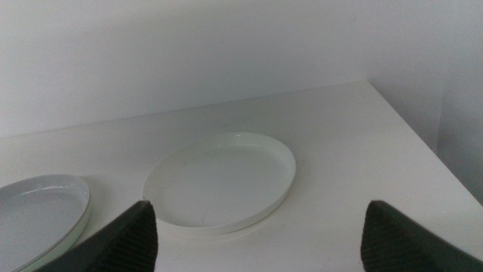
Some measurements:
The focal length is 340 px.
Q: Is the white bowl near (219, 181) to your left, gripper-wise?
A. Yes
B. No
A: A
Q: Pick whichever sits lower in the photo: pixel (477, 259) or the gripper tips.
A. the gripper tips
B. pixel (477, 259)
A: B
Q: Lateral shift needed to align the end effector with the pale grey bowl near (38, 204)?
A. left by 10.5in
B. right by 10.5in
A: A
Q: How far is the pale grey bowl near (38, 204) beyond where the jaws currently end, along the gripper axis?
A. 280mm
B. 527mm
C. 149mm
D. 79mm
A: A
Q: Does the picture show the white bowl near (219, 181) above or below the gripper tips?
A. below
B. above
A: B
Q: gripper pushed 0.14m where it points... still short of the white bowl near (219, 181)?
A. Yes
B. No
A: A
